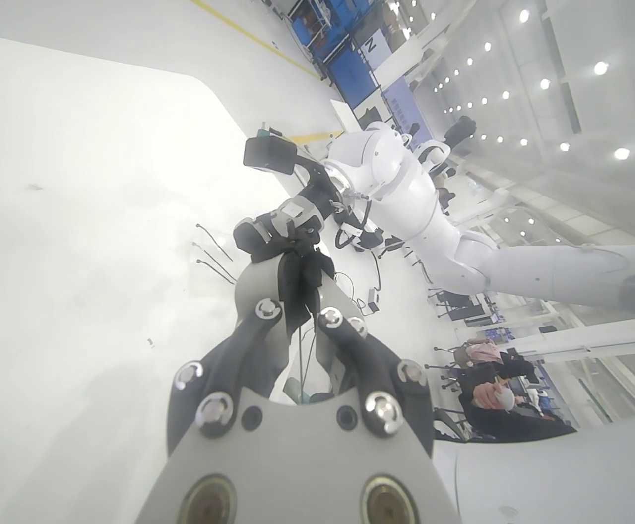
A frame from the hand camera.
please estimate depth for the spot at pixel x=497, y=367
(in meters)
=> Approximately 2.918 m.
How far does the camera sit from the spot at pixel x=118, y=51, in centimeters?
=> Approximately 123.6 cm.
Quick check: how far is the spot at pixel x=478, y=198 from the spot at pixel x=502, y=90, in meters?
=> Approximately 2.311 m.
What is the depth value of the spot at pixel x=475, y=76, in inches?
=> Approximately 205.7 in.
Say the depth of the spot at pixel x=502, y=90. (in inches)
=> Approximately 191.1 in.
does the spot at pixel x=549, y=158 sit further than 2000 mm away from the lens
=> Yes.
